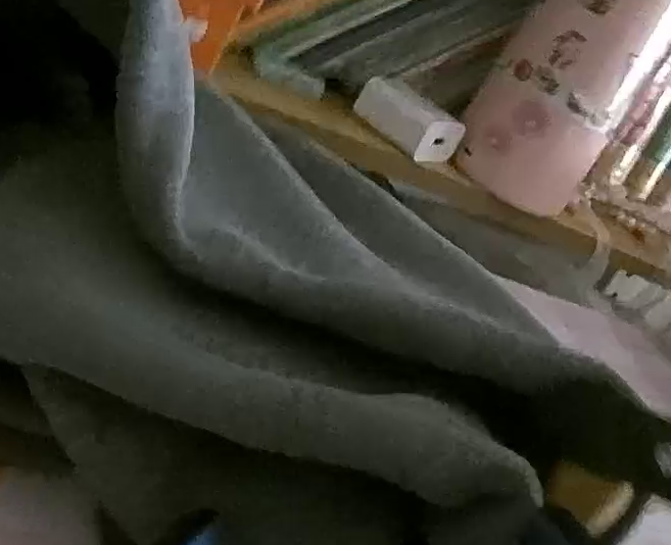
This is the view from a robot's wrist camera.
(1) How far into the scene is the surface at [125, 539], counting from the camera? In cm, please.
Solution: 17.1 centimetres.
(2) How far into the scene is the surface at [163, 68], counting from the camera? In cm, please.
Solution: 16.2 centimetres.
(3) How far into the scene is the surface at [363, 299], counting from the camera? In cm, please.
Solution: 15.6 centimetres.
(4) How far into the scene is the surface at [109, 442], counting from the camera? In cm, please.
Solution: 14.7 centimetres.
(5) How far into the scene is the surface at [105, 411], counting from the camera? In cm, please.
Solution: 14.7 centimetres.
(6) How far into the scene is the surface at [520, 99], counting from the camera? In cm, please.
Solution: 41.5 centimetres.
